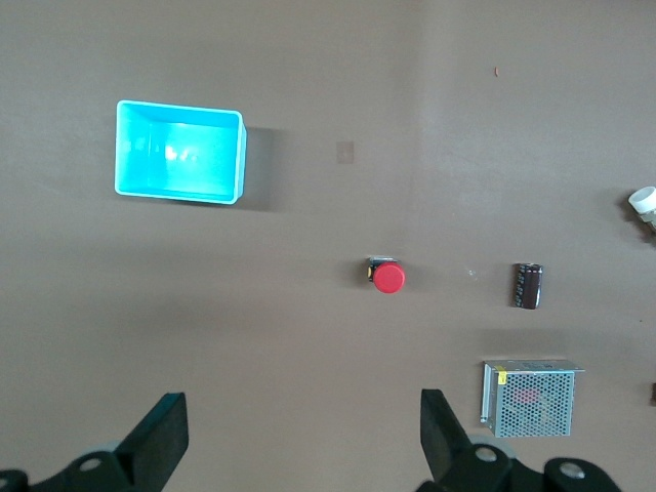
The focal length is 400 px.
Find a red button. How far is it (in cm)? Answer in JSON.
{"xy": [387, 276], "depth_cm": 48.6}
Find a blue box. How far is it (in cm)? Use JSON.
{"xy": [178, 153], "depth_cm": 53.3}
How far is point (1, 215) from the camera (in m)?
0.532
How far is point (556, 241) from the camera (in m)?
0.566
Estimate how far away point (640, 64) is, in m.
0.540
